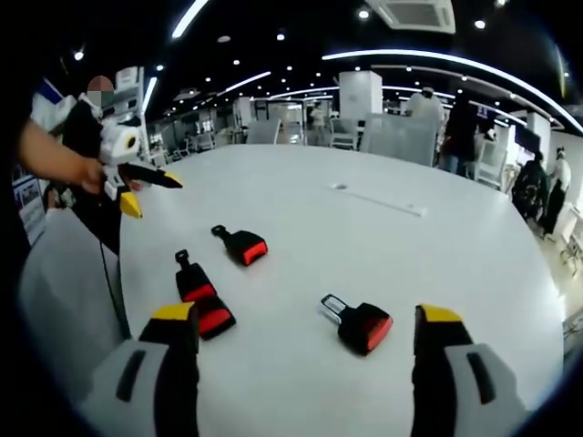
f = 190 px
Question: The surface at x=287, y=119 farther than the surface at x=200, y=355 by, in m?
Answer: 5.61 m

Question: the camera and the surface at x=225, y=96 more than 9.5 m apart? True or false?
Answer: False

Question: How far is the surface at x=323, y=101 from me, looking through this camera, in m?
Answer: 5.33 m

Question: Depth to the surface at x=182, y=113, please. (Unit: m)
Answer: 4.92 m

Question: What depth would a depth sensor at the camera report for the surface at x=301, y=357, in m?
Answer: 0.17 m

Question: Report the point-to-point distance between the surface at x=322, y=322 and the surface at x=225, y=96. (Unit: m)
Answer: 7.45 m

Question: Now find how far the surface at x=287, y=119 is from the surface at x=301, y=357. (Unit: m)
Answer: 6.67 m

